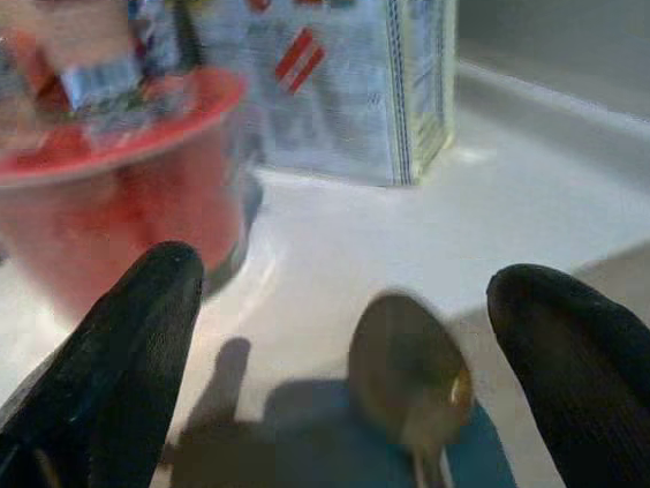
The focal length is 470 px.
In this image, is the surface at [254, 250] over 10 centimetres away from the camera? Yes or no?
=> Yes.
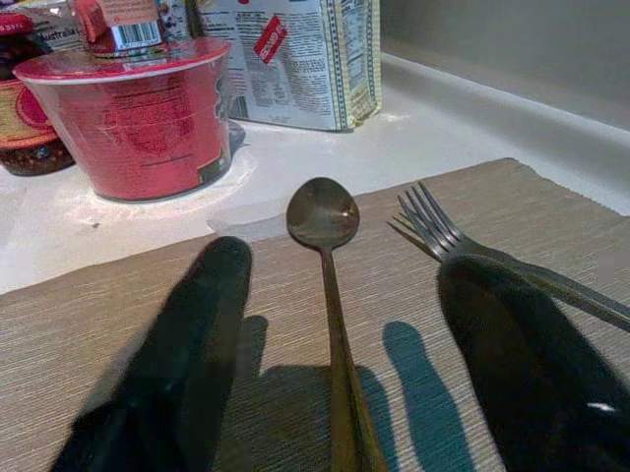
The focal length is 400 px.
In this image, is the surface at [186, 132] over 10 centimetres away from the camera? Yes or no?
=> Yes.
